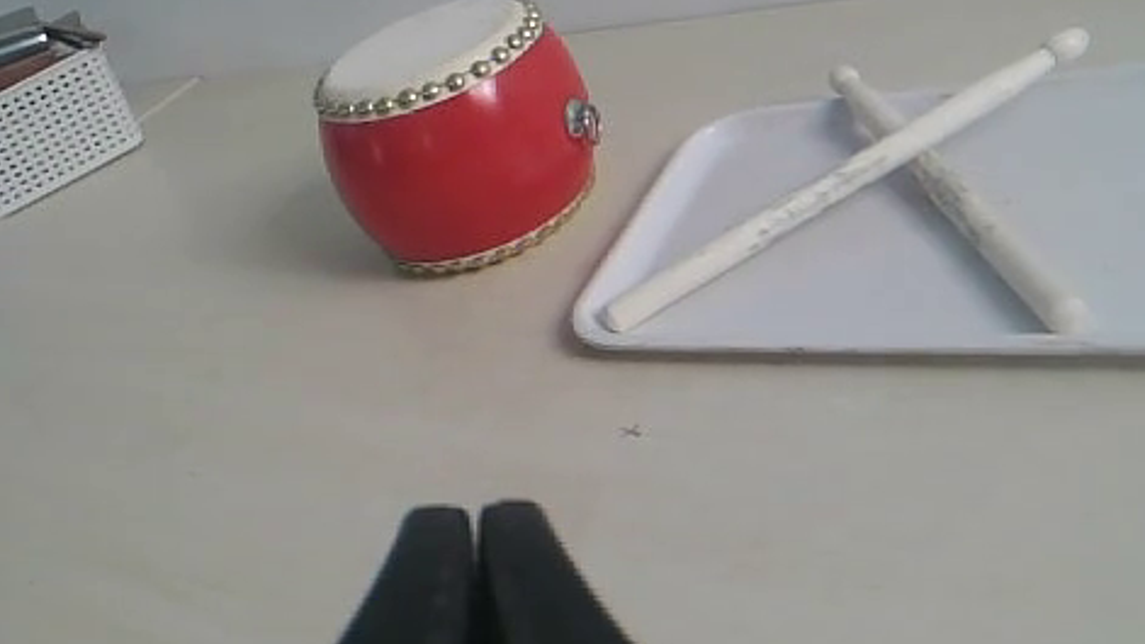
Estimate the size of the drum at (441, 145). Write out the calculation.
True size ≈ 13.6 cm
Edges: (340, 196), (580, 77)
Apparent size = √((580 - 340)² + (196 - 77)²) = 268 px
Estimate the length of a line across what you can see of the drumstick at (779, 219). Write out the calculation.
True size ≈ 23.2 cm
Edges: (605, 324), (1086, 35)
Apparent size = √((1086 - 605)² + (324 - 35)²) = 561 px
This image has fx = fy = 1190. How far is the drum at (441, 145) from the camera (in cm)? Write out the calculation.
Depth = focal length × true size / apparent size = 1190 × 13.6 / 268 = 60.4 cm
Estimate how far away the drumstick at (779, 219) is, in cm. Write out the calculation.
Depth = focal length × true size / apparent size = 1190 × 23.2 / 561 = 49.2 cm
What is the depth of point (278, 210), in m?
0.80
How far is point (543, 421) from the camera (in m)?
0.49
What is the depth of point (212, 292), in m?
0.72
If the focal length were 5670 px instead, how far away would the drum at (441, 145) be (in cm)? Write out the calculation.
Depth = focal length × true size / apparent size = 5670 × 13.6 / 268 = 287.7 cm
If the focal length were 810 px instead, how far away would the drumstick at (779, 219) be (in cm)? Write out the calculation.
Depth = focal length × true size / apparent size = 810 × 23.2 / 561 = 33.5 cm
